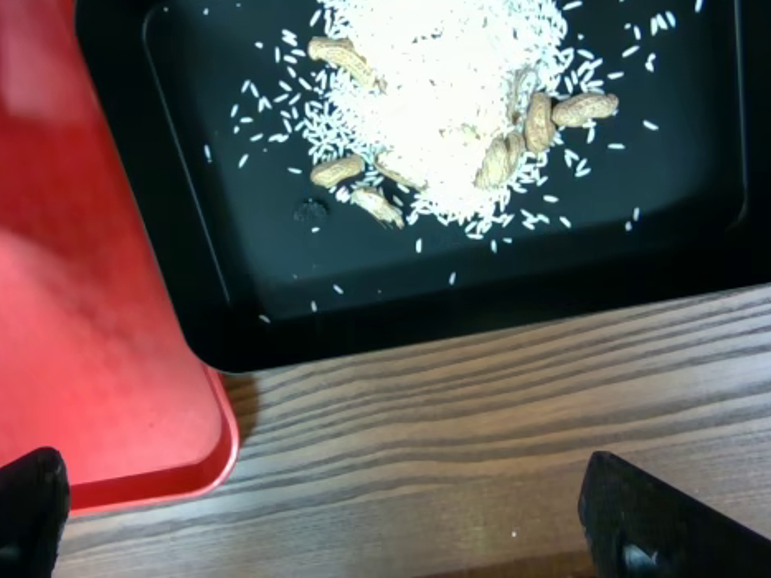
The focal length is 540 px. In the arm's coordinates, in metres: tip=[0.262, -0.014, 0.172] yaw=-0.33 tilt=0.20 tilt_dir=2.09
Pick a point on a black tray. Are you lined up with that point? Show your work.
Black tray: pixel (730, 179)
Spot straight below the gripper: (380, 244)
Error right in the image ≈ 0.150 m
Error up in the image ≈ 0.034 m
Image right, in the arm's axes = (cos(yaw), sin(yaw)) = (cos(-0.33), sin(-0.33)) = (0.946, -0.324)
Image up, in the arm's axes = (-sin(yaw), cos(yaw)) = (0.324, 0.946)
Move = error right × image right + error up × image up = 0.150 × (0.946, -0.324) + 0.034 × (0.324, 0.946) = (0.153, -0.016) m
New position = tip + move = (0.262, -0.014) + (0.153, -0.016) = (0.415, -0.030) m
Length of the move = √(0.153² + (-0.016)²) = 0.154 m
Lined up (within 0.02 m)? 0.154 ≥ 0.02, so no
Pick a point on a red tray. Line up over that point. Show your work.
Red tray: pixel (25, 355)
Spot straight below the gripper: (380, 244)
Error right in the image ≈ -0.214 m
Error up in the image ≈ -0.080 m
Image right, in the arm's axes = (cos(yaw), sin(yaw)) = (cos(-0.33), sin(-0.33)) = (0.946, -0.324)
Image up, in the arm's axes = (-sin(yaw), cos(yaw)) = (0.324, 0.946)
Move = error right × image right + error up × image up = -0.214 × (0.946, -0.324) + (-0.080) × (0.324, 0.946) = (-0.228, -0.006) m
New position = tip + move = (0.262, -0.014) + (-0.228, -0.006) = (0.034, -0.020) m
Length of the move = √((-0.228)² + (-0.006)²) = 0.228 m
Lined up before moving (within 0.02 m)? 0.228 ≥ 0.02, so no
